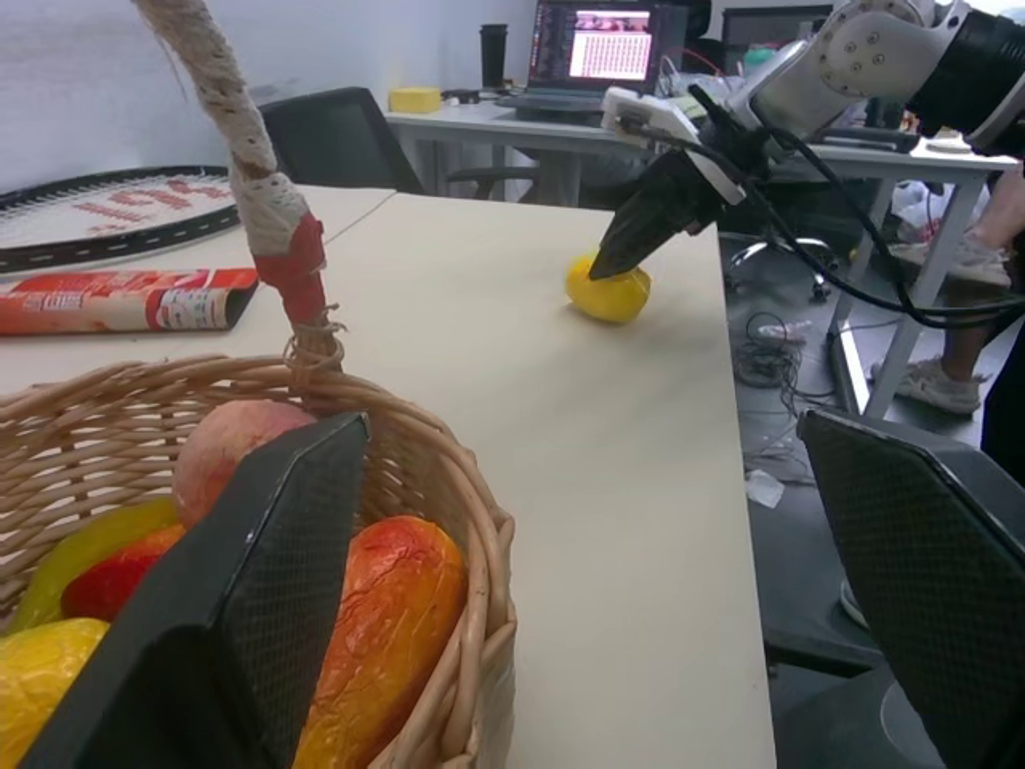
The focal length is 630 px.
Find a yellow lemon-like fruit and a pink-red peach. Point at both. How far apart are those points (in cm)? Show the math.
Yellow lemon-like fruit: pixel (614, 300), depth ≈ 44.4 cm
Pink-red peach: pixel (236, 428), depth ≈ 18.7 cm
Gap in the image plane ≈ 17.0 cm
Depth gap = 44.4 - 18.7 = 25.7 cm
Total distance = sqrt(gap in the image plane^2 + depth gap^2) = sqrt(17.0^2 + 25.7^2) = 30.8 cm
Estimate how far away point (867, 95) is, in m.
0.36
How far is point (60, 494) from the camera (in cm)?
20.8
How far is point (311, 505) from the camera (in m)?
0.08
